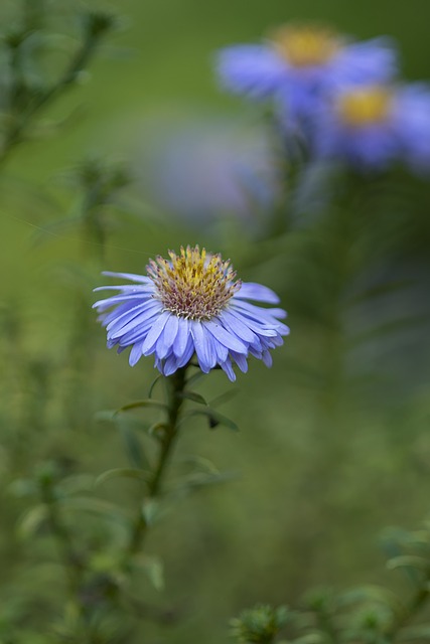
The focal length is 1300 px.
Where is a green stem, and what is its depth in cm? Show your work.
Position in the image: (162, 455)
Edge pixels: (132, 553), (184, 366)
Apparent size = sqrt((184 - 132)^2 + (553 - 366)^2) = 194 px
True size: about 3.2 cm
Depth = focal length * true size / apparent size = 1300 * 3.2 / 194 = 21.4 cm
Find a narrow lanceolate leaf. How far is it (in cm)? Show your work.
Position in the image: (94, 507)
Edge pixels: (61, 499), (125, 514)
Apparent size = sqrt((125 - 61)^2 + (514 - 499)^2) = 66 px
True size: about 1.1 cm
Depth = focal length * true size / apparent size = 1300 * 1.1 / 66 = 21.7 cm
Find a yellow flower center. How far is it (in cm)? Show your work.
Position in the image: (193, 283)
Edge pixels: (148, 273), (237, 290)
Apparent size = sqrt((237 - 148)^2 + (290 - 273)^2) = 91 px
True size: about 1.5 cm
Depth = focal length * true size / apparent size = 1300 * 1.5 / 91 = 21.4 cm
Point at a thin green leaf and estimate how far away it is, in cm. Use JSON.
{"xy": [123, 474], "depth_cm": 21.9}
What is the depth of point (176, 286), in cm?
21.1
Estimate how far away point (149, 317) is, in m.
0.205
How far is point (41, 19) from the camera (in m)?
0.251
